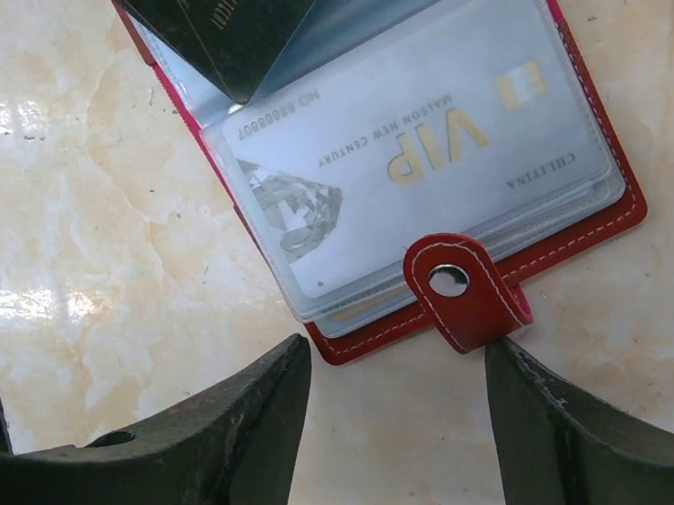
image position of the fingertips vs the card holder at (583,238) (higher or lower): Lower
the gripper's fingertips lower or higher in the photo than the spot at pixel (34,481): Higher
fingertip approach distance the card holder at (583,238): 1.4 cm
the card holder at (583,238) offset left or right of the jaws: Right by 5.1 cm
